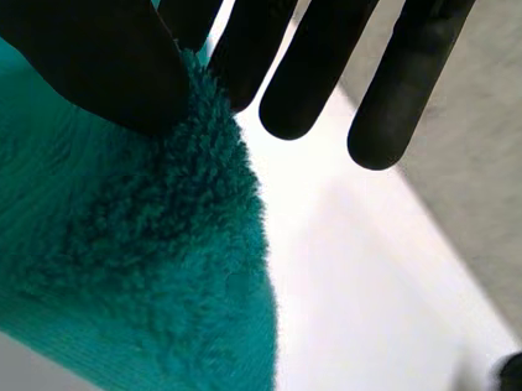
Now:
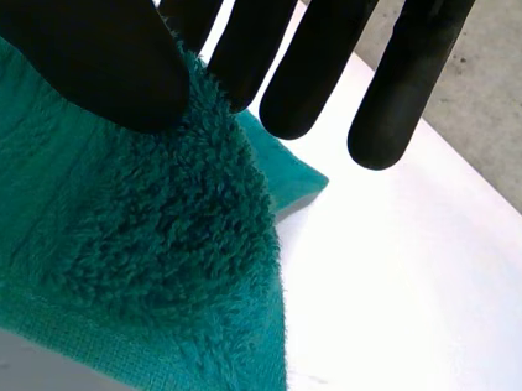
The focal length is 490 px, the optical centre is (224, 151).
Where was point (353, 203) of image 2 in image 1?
[271, 227]
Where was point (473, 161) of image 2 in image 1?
[424, 200]
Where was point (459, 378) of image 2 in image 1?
[315, 373]
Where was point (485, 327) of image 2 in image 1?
[359, 341]
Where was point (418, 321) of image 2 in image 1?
[295, 326]
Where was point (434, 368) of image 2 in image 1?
[296, 362]
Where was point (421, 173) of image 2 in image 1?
[355, 207]
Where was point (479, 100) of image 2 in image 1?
[438, 148]
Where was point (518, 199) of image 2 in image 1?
[458, 241]
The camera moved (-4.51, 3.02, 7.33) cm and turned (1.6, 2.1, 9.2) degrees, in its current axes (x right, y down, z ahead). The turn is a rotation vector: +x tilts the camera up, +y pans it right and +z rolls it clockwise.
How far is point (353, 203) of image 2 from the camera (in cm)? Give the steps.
In image 1: (271, 227)
Lens distortion: small
Without the rotation = (271, 227) rotated by (-1.6, -2.1, -9.2) degrees = (266, 234)
Parallax in x = 266 - 353 = -87 px
Pixels from centre = 266 - 224 = 42 px
Depth = (focal length * move right - pixels from centre * move ahead) / parallax = (490 * (-4.51) - 42 * 7.33) / (-87) = (-2209.9 - 307.86) / (-87) = -2517.76 / (-87) = 28.9 cm
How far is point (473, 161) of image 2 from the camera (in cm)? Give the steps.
In image 1: (424, 200)
Lens distortion: small
Without the rotation = (424, 200) rotated by (-1.6, -2.1, -9.2) degrees = (410, 182)
Parallax in x = 410 - 473 = -63 px
Pixels from centre = 410 - 224 = 186 px
Depth = (focal length * move right - pixels from centre * move ahead) / parallax = (490 * (-4.51) - 186 * 7.33) / (-63) = (-2209.9 - 1363.38) / (-63) = -3573.28 / (-63) = 56.7 cm
